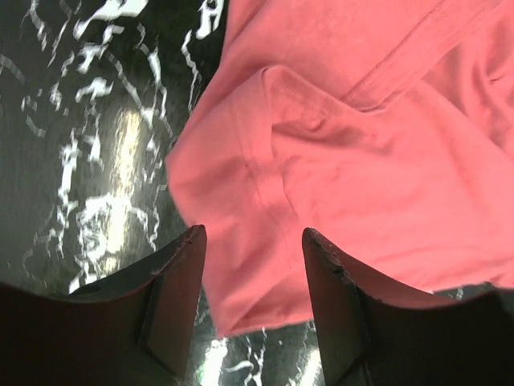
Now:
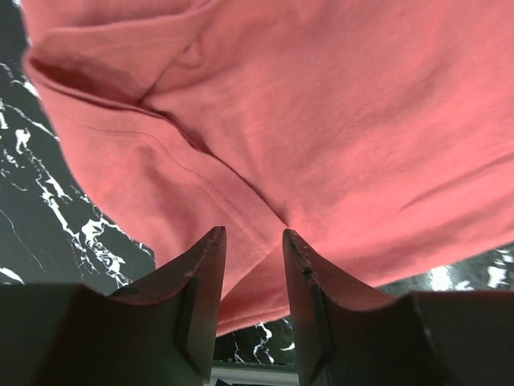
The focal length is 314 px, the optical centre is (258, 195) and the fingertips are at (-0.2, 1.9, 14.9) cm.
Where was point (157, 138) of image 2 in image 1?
[256, 158]
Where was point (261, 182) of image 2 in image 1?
[305, 219]
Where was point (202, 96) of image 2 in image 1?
[302, 149]
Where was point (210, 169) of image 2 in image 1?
[278, 197]
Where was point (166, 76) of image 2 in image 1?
[288, 124]
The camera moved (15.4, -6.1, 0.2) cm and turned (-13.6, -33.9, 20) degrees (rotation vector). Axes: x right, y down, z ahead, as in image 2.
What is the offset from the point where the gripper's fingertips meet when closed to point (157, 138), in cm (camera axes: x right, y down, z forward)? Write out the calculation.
In image 1: (256, 158)
Lens distortion: small
Corrected for the turn = (256, 158) rotated by (13.6, 33.9, -20) degrees = (436, 28)
Shift in x = 436 - 157 = 279 px
Pixels from centre = 436 - 258 = 178 px
Depth = (focal length * move right - pixels from centre * move ahead) / shift = (314 * 15.4 - 178 * 0.2) / 279 = (4835.6 - 35.6) / 279 = 4800 / 279 = 17.2 cm
Right of the camera = (x - centre x) * depth / focal length = (157 - 258) * 17.2 / 314 = -5.5 cm
Down from the camera = (y - centre y) * depth / focal length = (138 - 195) * 17.2 / 314 = -3.1 cm
Offset = (right, down, depth) - fingertips = (-5.5, -3.1, 17.2) - (-0.2, 1.9, 14.9) = (-5.3, -5.0, 2.3) cm
Between the fingers? no
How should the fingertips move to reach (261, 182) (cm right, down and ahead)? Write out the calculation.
In image 1: (305, 219)
Lens distortion: small
Corrected for the turn = (305, 219) rotated by (13.6, 33.9, -20) degrees = (537, 73)
Shift in x = 537 - 261 = 276 px
Pixels from centre = 537 - 258 = 279 px
Depth = (focal length * move right - pixels from centre * move ahead) / shift = (314 * 15.4 - 279 * 0.2) / 276 = (4835.6 - 55.8) / 276 = 4779.8 / 276 = 17.3 cm
Right of the camera = (x - centre x) * depth / focal length = (261 - 258) * 17.3 / 314 = 0.2 cm
Down from the camera = (y - centre y) * depth / focal length = (182 - 195) * 17.3 / 314 = -0.7 cm
Offset = (right, down, depth) - fingertips = (0.2, -0.7, 17.3) - (-0.2, 1.9, 14.9) = (0.4, -2.6, 2.4) cm
Between the fingers? no
